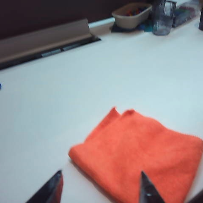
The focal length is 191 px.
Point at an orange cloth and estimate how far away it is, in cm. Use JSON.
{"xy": [142, 156], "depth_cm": 29.9}
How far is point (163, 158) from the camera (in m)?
0.29
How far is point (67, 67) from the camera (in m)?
0.55
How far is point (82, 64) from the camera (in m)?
0.56
